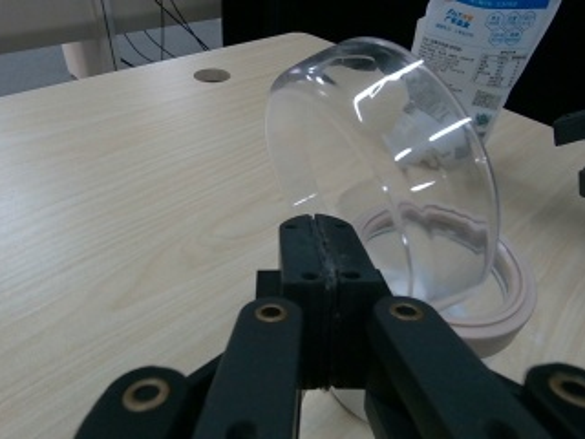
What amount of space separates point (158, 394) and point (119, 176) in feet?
1.05

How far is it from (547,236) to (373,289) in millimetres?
315

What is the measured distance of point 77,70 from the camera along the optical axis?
5.299 feet

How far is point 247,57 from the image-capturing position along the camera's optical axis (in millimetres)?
596

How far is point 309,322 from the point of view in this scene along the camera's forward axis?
84 millimetres

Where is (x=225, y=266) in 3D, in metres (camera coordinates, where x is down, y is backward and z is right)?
(0.033, -0.278, -0.047)

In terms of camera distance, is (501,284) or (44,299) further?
(44,299)

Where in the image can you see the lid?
[382,174]

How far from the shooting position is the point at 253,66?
57.2cm

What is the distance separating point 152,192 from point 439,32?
0.27 m

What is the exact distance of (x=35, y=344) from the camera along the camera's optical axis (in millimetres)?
221

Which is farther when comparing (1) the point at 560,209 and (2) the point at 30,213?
(1) the point at 560,209

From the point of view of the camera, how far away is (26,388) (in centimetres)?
20.2

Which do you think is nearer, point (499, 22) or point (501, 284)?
point (501, 284)

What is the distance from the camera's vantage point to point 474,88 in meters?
0.34

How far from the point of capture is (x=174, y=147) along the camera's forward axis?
0.39 metres

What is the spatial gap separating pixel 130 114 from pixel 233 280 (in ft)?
0.87

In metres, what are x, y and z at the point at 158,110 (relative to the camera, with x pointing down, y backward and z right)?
(-0.122, -0.442, -0.151)
